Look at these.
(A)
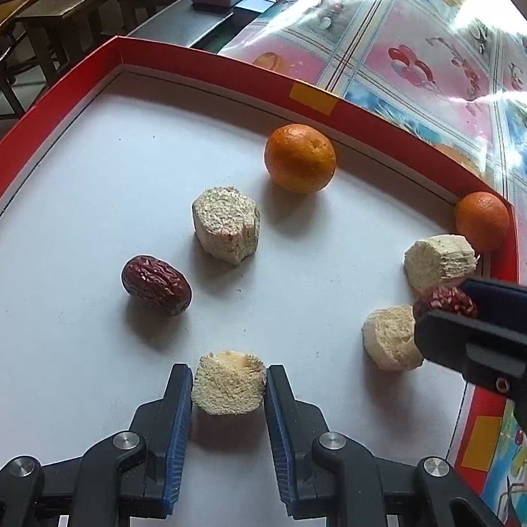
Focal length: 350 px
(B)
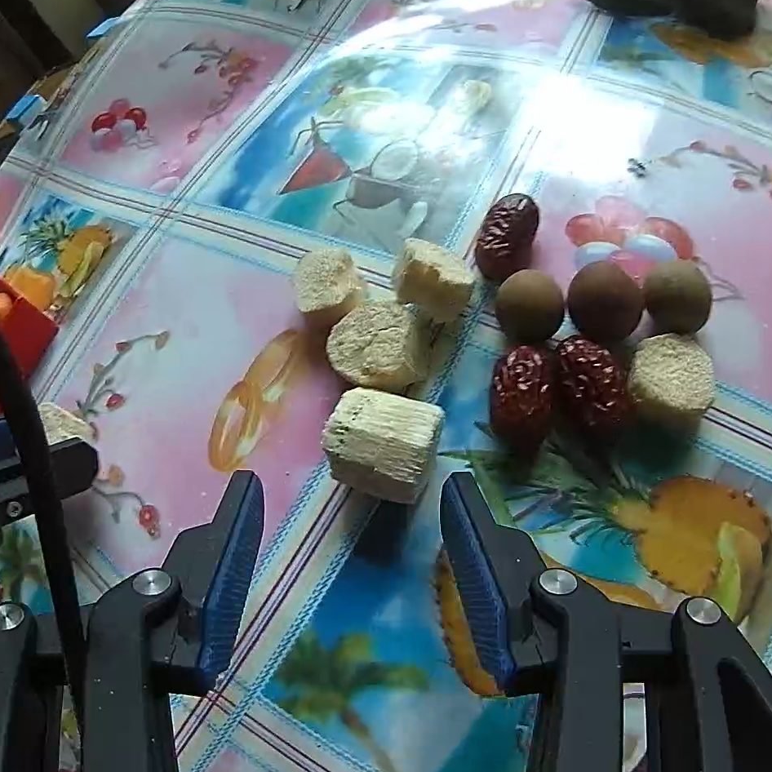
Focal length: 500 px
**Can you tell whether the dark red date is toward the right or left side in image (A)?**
left

